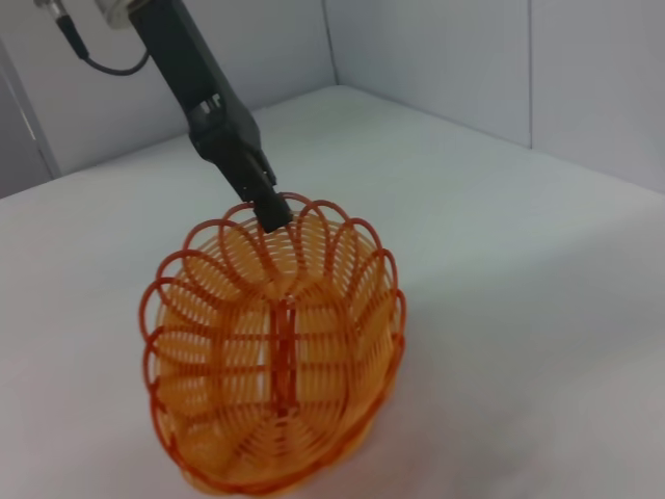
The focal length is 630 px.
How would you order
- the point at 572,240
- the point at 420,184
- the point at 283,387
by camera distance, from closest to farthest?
the point at 283,387, the point at 572,240, the point at 420,184

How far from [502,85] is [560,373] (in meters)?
0.331

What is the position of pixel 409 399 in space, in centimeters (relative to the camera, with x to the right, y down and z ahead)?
(3.9, 8.3, 35.2)

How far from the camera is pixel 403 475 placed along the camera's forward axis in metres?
0.309

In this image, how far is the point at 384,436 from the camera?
33.3 cm

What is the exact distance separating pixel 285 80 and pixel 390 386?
2.034ft

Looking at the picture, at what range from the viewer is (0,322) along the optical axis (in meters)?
0.510

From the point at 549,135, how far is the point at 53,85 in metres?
0.565

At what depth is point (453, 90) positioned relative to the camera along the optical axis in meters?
0.663

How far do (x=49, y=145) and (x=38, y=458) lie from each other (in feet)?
1.682

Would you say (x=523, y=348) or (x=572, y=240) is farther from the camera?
(x=572, y=240)

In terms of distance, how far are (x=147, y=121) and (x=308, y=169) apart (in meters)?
0.280

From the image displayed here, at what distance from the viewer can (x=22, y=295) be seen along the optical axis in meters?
0.541

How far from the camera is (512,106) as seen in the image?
0.590 meters

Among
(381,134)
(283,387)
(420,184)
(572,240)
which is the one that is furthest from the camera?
(381,134)

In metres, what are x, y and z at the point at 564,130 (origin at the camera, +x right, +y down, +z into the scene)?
(0.193, -0.103, 0.543)

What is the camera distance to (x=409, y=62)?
71.5 cm

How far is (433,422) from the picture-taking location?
335 millimetres

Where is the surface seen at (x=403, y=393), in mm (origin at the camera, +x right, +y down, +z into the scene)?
(36, 81, 357)

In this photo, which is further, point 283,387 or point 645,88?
point 645,88

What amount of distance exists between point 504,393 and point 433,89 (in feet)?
1.427

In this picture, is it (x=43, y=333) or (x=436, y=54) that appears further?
(x=436, y=54)

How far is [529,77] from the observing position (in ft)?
1.819
